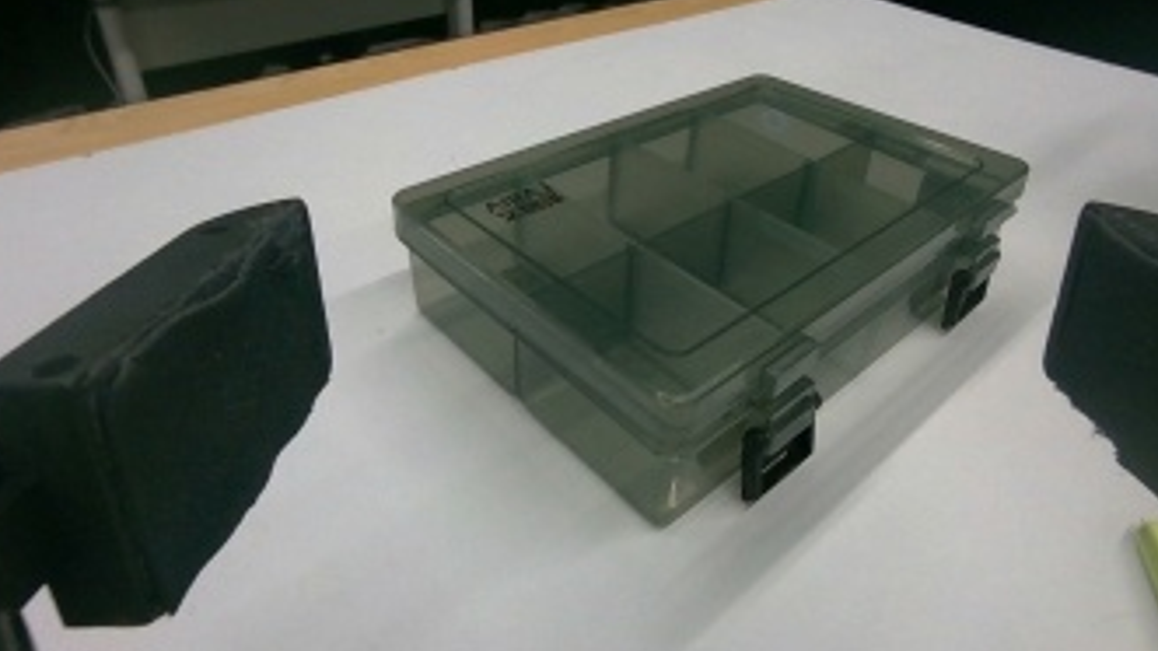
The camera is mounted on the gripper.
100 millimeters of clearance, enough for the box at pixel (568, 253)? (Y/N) N
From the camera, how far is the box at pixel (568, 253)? About 23.5 centimeters.
